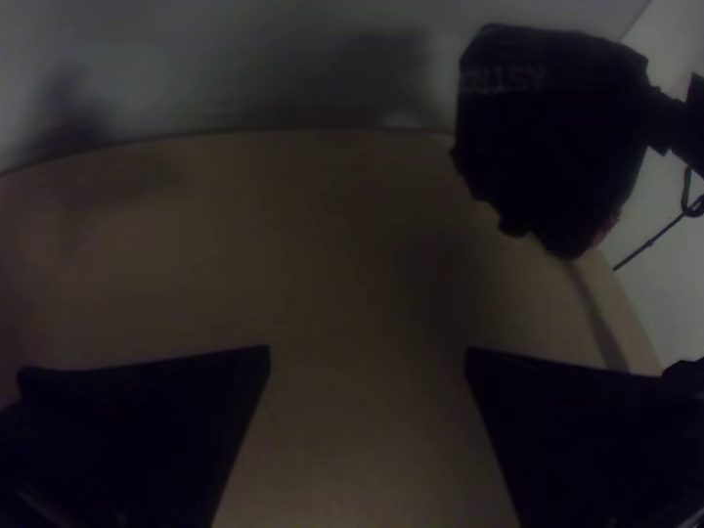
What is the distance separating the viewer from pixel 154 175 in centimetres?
34.9

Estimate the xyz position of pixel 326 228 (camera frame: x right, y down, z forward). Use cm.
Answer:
(-3.1, -4.2, 39.8)

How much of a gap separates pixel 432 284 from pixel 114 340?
0.357 metres

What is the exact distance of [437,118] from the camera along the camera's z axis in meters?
0.761

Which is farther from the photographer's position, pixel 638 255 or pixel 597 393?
pixel 638 255

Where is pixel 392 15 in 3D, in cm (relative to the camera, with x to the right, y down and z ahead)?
(6.5, -43.2, 46.6)

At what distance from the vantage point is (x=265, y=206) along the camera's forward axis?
1.257 ft

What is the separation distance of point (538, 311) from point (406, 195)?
273mm

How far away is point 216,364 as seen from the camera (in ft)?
0.241

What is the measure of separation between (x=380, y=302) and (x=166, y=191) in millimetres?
279

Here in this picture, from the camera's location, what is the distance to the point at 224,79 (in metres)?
0.459

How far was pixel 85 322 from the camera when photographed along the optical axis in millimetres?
235

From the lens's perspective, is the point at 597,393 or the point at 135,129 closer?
the point at 597,393

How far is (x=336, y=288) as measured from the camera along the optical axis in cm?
35.7

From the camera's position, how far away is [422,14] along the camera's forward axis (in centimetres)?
47.9

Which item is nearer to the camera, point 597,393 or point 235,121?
point 597,393

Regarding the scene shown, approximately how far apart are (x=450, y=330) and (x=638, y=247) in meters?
1.320
